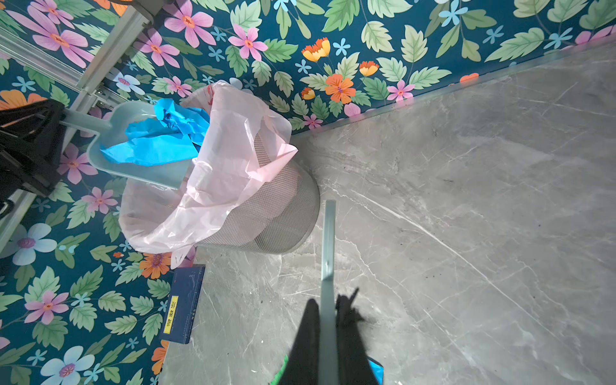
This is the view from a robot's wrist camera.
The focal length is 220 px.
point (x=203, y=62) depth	49.1 cm
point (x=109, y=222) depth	61.2 cm
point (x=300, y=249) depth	49.3 cm
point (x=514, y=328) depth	27.4 cm
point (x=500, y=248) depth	30.9 cm
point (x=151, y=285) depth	67.8 cm
